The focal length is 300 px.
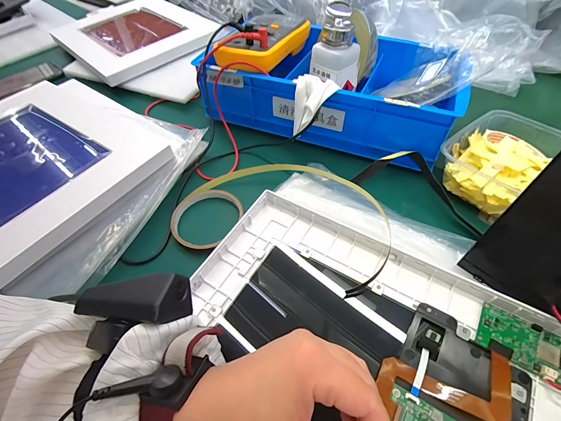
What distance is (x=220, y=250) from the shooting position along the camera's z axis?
30.9 cm

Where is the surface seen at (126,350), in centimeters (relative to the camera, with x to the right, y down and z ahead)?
(-8.0, 7.3, 15.7)

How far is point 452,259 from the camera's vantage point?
0.982 feet

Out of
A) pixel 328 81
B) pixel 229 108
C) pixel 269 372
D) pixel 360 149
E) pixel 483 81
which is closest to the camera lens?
pixel 269 372

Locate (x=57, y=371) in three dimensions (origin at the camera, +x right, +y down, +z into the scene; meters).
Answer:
(-0.128, 0.093, 0.174)

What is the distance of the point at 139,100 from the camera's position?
549 mm

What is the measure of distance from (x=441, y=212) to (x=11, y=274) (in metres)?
0.454

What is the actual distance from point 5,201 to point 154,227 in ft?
0.560

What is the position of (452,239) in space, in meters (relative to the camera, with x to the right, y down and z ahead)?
(0.173, 0.029, 0.303)

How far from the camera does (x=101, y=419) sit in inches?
5.65

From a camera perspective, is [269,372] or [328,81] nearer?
[269,372]

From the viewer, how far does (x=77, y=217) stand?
0.311 metres

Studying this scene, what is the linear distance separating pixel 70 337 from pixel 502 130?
0.513 m

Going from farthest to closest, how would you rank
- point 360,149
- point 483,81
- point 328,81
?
point 483,81 → point 360,149 → point 328,81

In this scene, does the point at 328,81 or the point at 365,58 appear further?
the point at 365,58

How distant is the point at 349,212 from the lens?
325 mm

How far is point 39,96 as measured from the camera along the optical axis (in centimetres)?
48.5

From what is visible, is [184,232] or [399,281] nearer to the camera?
[399,281]

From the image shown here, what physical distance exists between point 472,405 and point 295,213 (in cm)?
21.8

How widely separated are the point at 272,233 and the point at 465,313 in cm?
19.3

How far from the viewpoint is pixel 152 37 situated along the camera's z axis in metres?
0.617

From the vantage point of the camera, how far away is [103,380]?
5.93 inches

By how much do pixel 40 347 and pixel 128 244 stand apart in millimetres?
157
